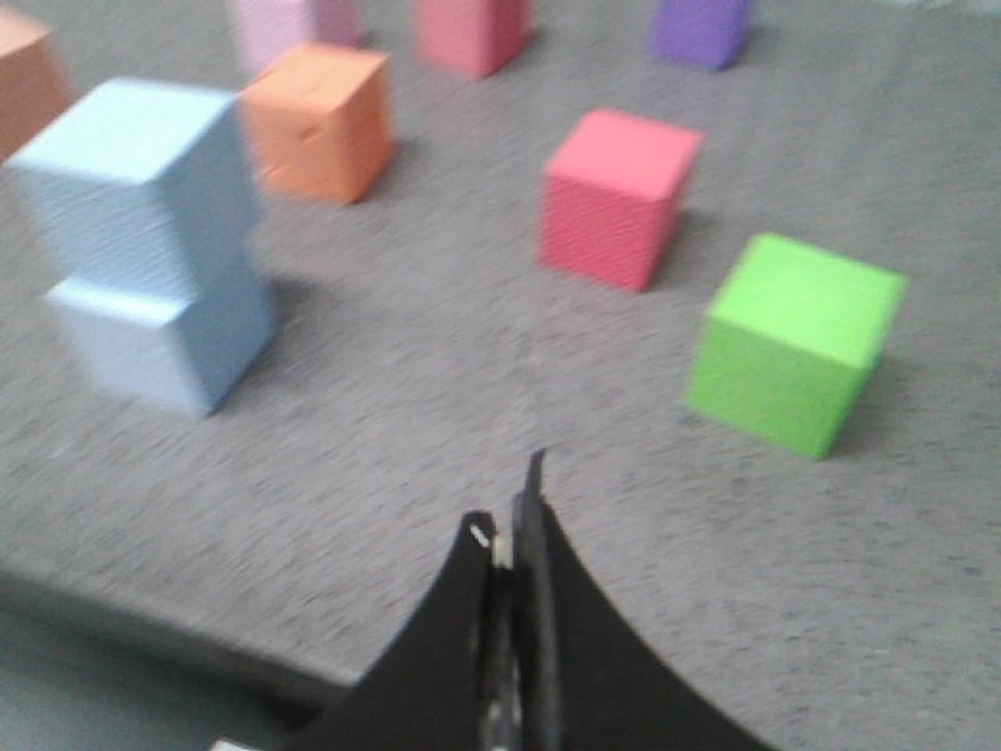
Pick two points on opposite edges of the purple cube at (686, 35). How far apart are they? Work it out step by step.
True span ≈ 6.5 cm
Opposite edges: (652, 35), (745, 35)
Apparent span = 745 − 652 = 93 px
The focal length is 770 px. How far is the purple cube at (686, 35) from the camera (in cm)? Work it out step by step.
Depth = focal length × true span ÷ apparent span = 770 × 6.5 ÷ 93 = 53.8 cm
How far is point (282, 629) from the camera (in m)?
0.283
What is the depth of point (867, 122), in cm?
51.6
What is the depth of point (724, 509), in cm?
31.6
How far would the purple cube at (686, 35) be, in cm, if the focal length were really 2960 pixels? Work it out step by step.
Depth = focal length × true span ÷ apparent span = 2960 × 6.5 ÷ 93 = 206.9 cm
